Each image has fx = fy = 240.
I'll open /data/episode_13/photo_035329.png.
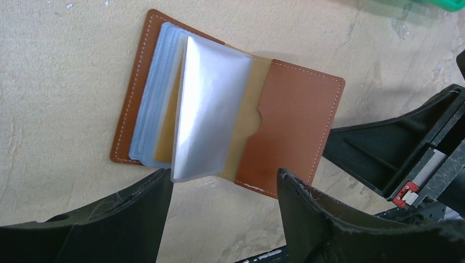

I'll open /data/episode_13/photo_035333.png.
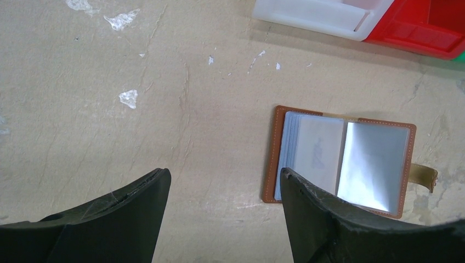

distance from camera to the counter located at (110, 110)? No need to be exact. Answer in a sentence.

The camera's distance to the counter located at (110, 110) comes out to 21 centimeters.

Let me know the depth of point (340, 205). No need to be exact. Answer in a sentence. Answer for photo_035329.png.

Point (340, 205) lies at roughly 9 centimeters from the camera.

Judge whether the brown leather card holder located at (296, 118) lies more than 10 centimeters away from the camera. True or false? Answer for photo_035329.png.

true

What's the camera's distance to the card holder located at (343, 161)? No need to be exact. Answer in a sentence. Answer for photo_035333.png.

The card holder located at (343, 161) lies at roughly 26 centimeters from the camera.

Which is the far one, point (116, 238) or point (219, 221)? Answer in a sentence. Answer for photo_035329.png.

Between point (219, 221) and point (116, 238), the one that lies farther from the camera is point (219, 221).

